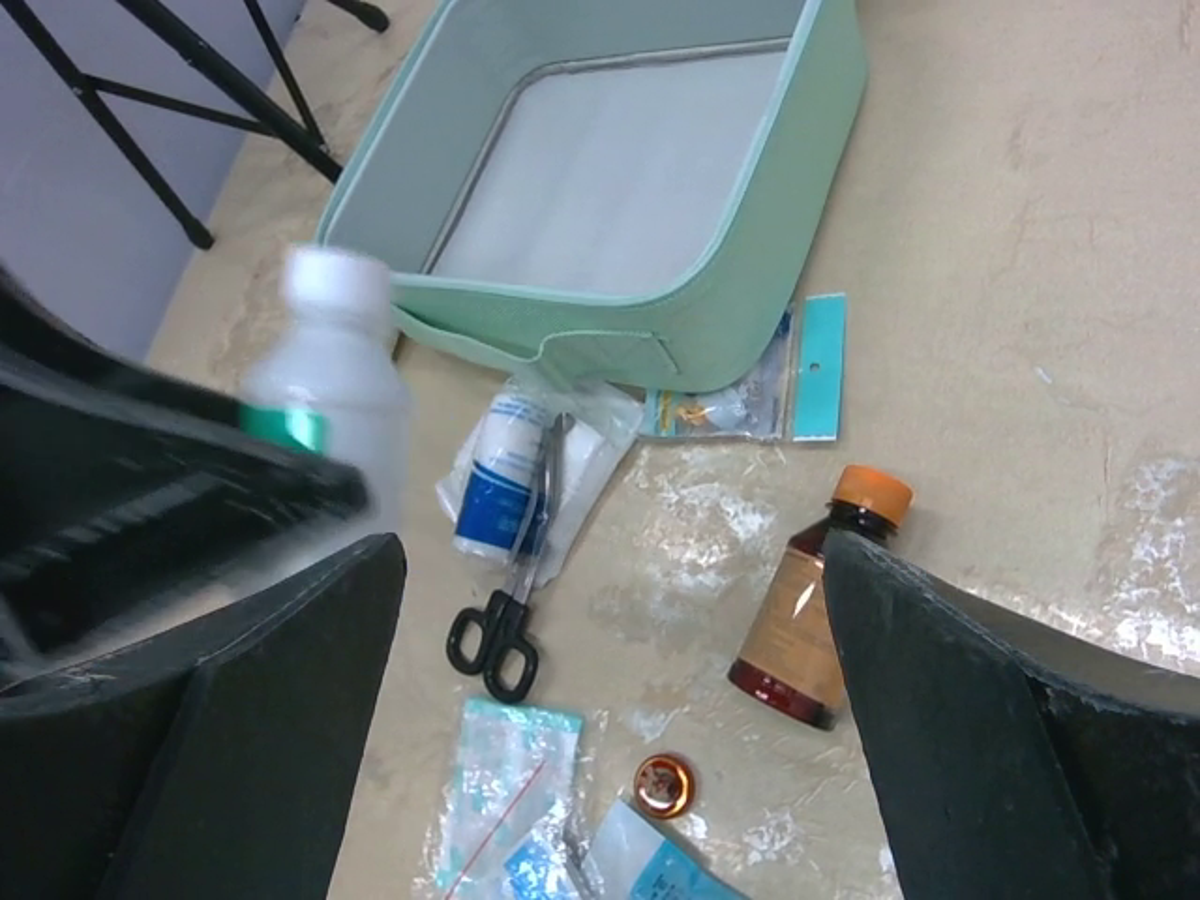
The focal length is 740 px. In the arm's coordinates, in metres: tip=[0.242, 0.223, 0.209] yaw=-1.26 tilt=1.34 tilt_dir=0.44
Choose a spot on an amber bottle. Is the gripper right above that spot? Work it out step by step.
Amber bottle: pixel (784, 666)
Spot straight below the gripper: (806, 659)
Error right in the picture ≈ -0.008 m
Error up in the picture ≈ -0.002 m
Picture right, in the arm's axes = (cos(yaw), sin(yaw)) = (cos(-1.26), sin(-1.26)) = (0.306, -0.952)
Picture up, in the arm's axes = (-sin(yaw), cos(yaw)) = (0.952, 0.306)
Move = error right × picture right + error up × picture up = -0.008 × (0.306, -0.952) + (-0.002) × (0.952, 0.306) = (-0.004, 0.007) m
Goal = tip + move = (0.242, 0.223) + (-0.004, 0.007) = (0.238, 0.230) m
Distance to move = √((-0.004)² + 0.007²) = 0.008 m
Lined up (within 0.02 m)? 0.008 < 0.02, so yes
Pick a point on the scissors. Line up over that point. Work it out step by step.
Scissors: pixel (501, 623)
Spot straight below the gripper: (806, 659)
Error right in the picture ≈ -0.159 m
Error up in the picture ≈ 0.034 m
Picture right, in the arm's axes = (cos(yaw), sin(yaw)) = (cos(-1.26), sin(-1.26)) = (0.306, -0.952)
Picture up, in the arm's axes = (-sin(yaw), cos(yaw)) = (0.952, 0.306)
Move = error right × picture right + error up × picture up = -0.159 × (0.306, -0.952) + 0.034 × (0.952, 0.306) = (-0.016, 0.162) m
Goal = tip + move = (0.242, 0.223) + (-0.016, 0.162) = (0.226, 0.385) m
Distance to move = √((-0.016)² + 0.162²) = 0.163 m
Already lined up (within 0.02 m)? 0.163 ≥ 0.02, so no
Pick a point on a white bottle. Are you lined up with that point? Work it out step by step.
White bottle: pixel (330, 370)
Spot straight below the gripper: (806, 659)
Error right in the picture ≈ -0.076 m
Error up in the picture ≈ 0.057 m
Picture right, in the arm's axes = (cos(yaw), sin(yaw)) = (cos(-1.26), sin(-1.26)) = (0.306, -0.952)
Picture up, in the arm's axes = (-sin(yaw), cos(yaw)) = (0.952, 0.306)
Move = error right × picture right + error up × picture up = -0.076 × (0.306, -0.952) + 0.057 × (0.952, 0.306) = (0.031, 0.090) m
Goal = tip + move = (0.242, 0.223) + (0.031, 0.090) = (0.273, 0.313) m
Distance to move = √(0.031² + 0.090²) = 0.095 m
Lined up (within 0.02 m)? 0.095 ≥ 0.02, so no
